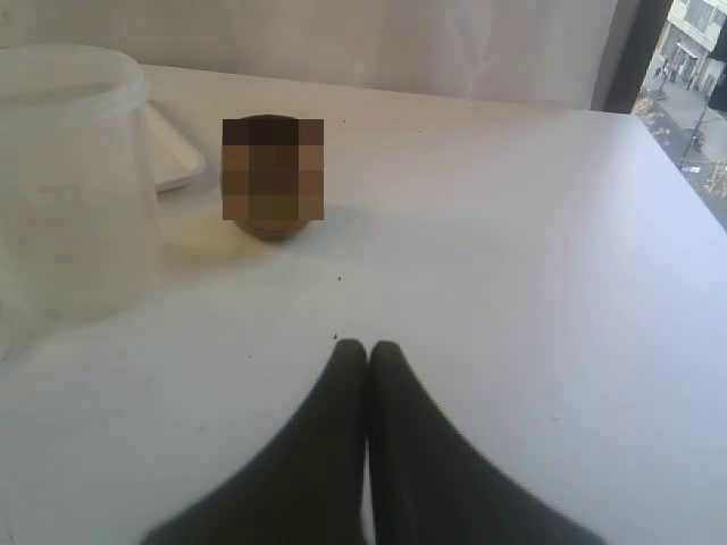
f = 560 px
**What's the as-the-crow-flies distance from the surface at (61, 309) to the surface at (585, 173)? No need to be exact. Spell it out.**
Forty-seven centimetres.

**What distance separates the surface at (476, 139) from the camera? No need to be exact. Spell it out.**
Sixty-one centimetres.

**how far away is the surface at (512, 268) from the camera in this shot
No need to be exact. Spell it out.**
Forty-two centimetres.

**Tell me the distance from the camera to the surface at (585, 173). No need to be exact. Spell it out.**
Fifty-six centimetres.

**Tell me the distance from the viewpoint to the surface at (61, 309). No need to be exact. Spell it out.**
Thirty-four centimetres.

